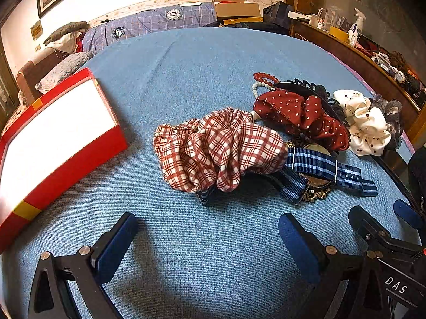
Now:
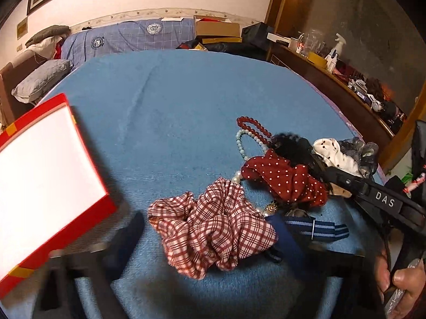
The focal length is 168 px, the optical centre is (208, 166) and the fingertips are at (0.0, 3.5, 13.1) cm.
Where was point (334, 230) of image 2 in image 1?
[361, 181]
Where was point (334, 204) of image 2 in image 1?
[359, 160]
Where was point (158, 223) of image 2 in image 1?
[160, 141]
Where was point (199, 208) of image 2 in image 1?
[202, 124]
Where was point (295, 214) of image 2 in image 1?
[311, 147]
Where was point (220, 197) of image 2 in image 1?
[225, 116]
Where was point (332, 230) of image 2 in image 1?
[359, 178]
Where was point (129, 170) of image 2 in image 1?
[144, 115]
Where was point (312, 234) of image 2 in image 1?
[335, 177]
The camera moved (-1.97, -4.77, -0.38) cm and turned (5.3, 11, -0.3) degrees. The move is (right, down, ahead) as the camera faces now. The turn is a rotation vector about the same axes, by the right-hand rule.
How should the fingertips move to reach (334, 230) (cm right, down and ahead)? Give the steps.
Same point in image 1: (361, 181)
Lens distortion: too large to triangulate
Depth ≈ 13.6 cm
Right of the camera ≈ 14.0 cm
Down from the camera ≈ 7.2 cm
From the fingertips = (right, down, depth) − fingertips = (14.0, 7.2, 13.6) − (0.0, 3.5, 13.1) = (14.0, 3.7, 0.5) cm
Would closing now pinch that exact spot? no
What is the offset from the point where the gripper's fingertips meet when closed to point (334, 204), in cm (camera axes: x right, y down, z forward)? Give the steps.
Same point in image 1: (359, 160)
Lens distortion: too large to triangulate
Depth ≈ 18.2 cm
Right of the camera ≈ 17.8 cm
Down from the camera ≈ 5.4 cm
From the fingertips = (right, down, depth) − fingertips = (17.8, 5.4, 18.2) − (0.0, 3.5, 13.1) = (17.8, 1.9, 5.1) cm
Would closing now pinch that exact spot? no
